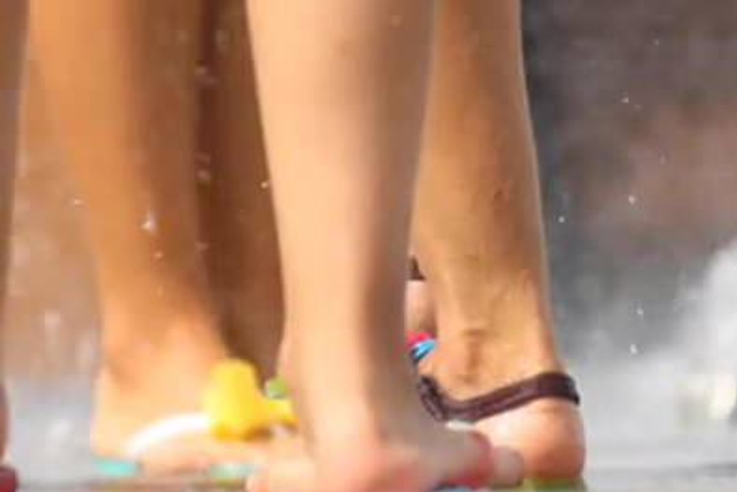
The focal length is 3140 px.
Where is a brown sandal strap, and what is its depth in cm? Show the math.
Position in the image: (496, 397)
Opposite edges: (425, 405), (575, 388)
Apparent span = sqrt((575 - 425)^2 + (405 - 388)^2) = 151 px
True span: about 8.0 cm
Depth = focal length * true span / apparent span = 3140 * 8.0 / 151 = 166.4 cm
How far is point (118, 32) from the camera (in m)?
1.739
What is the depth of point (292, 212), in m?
1.504
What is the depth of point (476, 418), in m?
1.667
